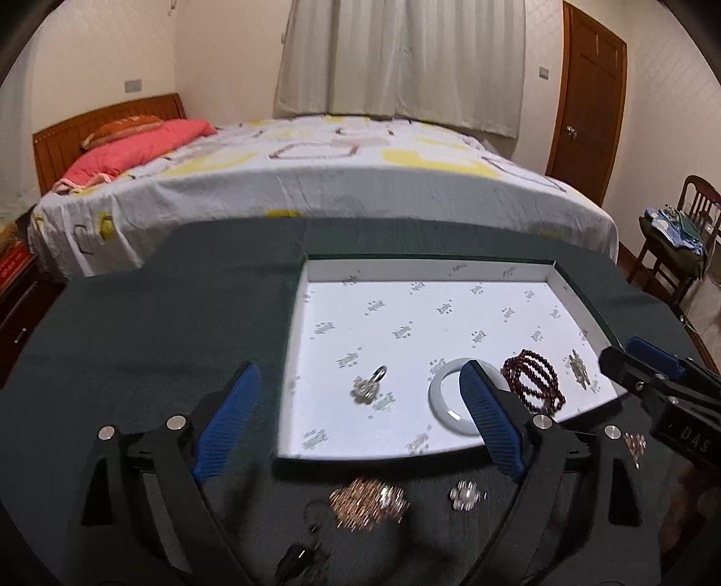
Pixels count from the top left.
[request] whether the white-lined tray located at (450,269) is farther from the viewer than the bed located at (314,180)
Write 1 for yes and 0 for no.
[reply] 0
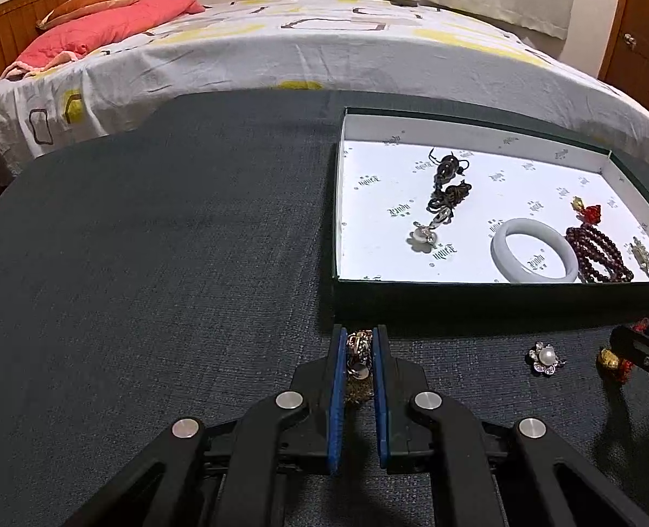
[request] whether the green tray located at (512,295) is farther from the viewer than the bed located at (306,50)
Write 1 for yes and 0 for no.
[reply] 0
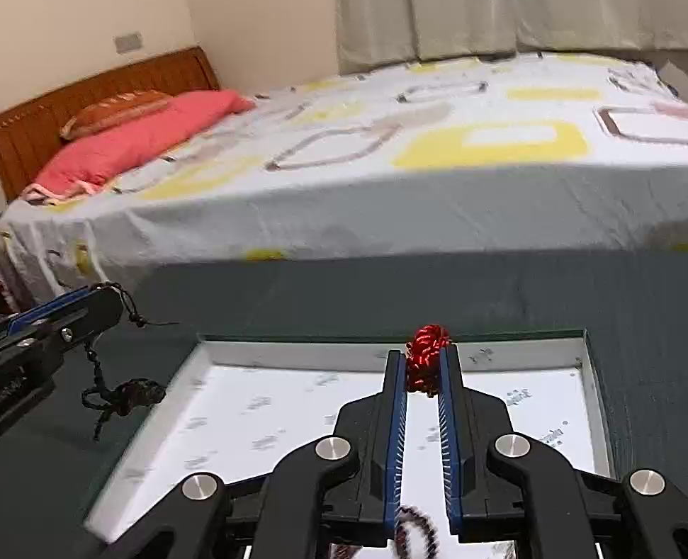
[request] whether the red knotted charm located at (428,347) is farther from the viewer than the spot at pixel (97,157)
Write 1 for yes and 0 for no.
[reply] 0
